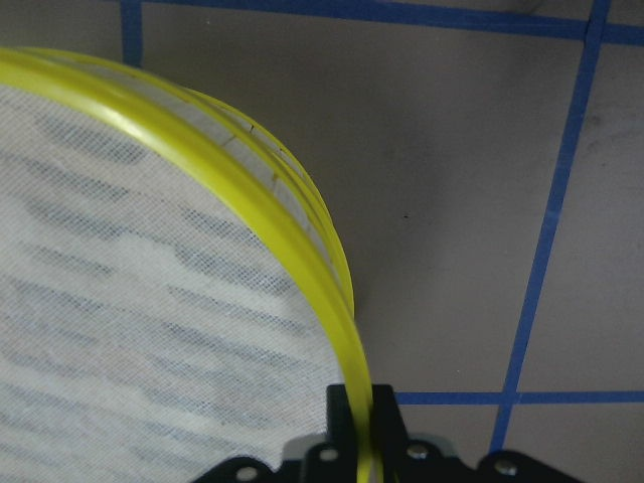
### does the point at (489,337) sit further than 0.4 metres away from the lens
Nope

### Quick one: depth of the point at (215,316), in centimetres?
About 15.7 centimetres

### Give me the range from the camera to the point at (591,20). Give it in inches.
About 9.8 inches

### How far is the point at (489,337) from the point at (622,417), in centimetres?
About 13.5 centimetres

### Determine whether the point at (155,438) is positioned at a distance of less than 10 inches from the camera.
Yep

